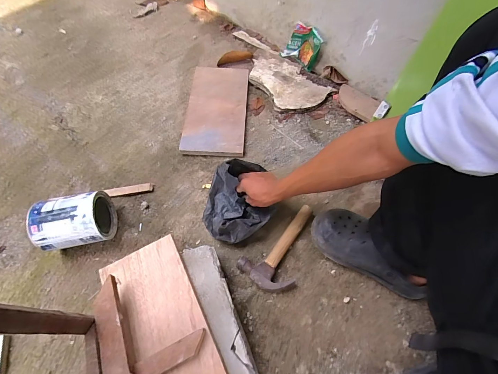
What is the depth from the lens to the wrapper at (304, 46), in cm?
91.3
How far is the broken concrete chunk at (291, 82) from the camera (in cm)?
90.4
